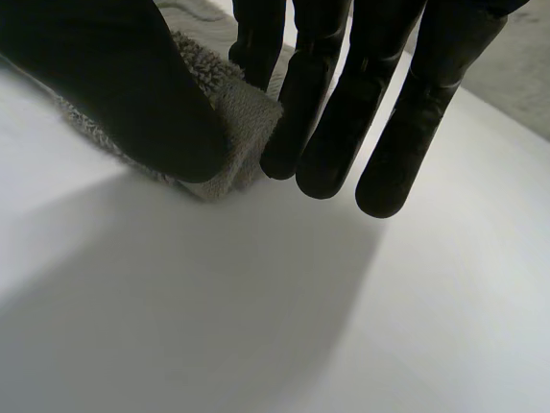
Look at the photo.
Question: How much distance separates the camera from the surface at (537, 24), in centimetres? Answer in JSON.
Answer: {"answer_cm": 49.9}

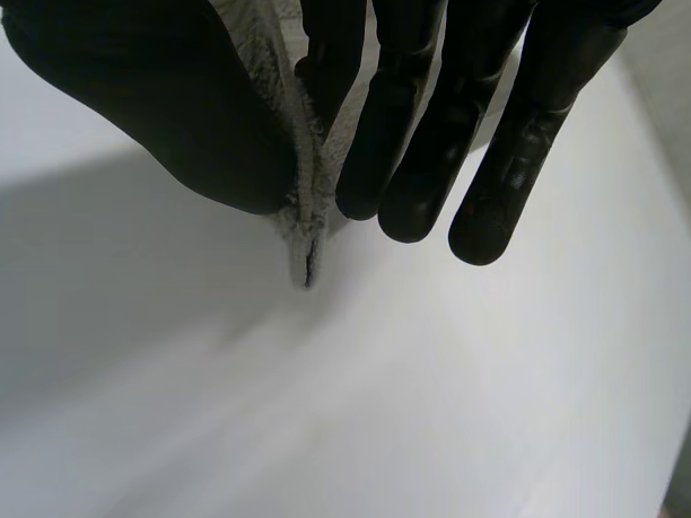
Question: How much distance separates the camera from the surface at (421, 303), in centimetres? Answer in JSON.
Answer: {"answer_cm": 27.7}

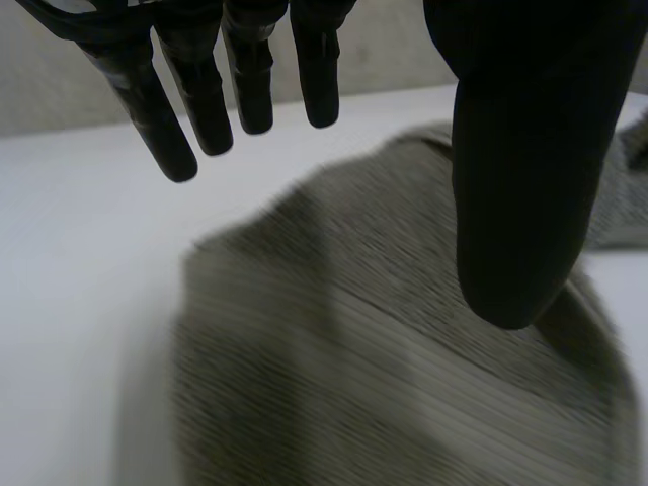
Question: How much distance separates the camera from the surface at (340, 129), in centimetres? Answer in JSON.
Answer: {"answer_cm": 56.7}

